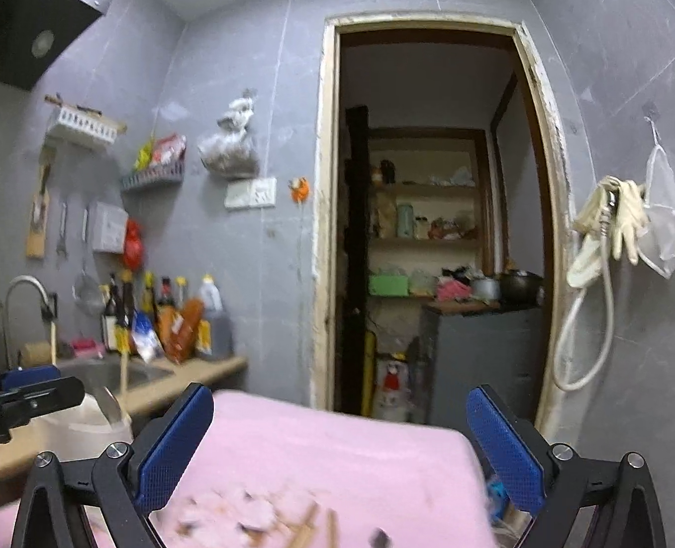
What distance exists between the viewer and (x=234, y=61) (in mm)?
933

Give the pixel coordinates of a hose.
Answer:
[606,275]

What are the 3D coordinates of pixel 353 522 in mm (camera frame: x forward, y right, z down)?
(237, 17, 253)

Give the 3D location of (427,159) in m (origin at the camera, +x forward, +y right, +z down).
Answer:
(2.082, 0.659, -0.855)

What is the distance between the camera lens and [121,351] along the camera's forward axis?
0.742 meters

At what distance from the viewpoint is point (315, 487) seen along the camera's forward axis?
0.298m

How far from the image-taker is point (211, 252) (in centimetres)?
91.5

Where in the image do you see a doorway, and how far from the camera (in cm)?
[434,214], 205.7 cm

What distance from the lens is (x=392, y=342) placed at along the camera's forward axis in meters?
2.019

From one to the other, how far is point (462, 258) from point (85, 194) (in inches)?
83.79

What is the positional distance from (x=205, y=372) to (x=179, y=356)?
118mm

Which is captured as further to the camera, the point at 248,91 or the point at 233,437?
the point at 248,91

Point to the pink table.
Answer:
(339, 457)

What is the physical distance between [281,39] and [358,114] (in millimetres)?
810

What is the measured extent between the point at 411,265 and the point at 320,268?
4.434ft

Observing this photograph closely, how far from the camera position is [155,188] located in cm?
98.1

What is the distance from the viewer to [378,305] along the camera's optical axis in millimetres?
2094

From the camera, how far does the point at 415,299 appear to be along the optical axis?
80.09 inches

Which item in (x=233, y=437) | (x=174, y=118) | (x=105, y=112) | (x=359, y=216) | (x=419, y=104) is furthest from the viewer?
(x=419, y=104)

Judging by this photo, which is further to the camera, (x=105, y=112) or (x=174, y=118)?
(x=174, y=118)
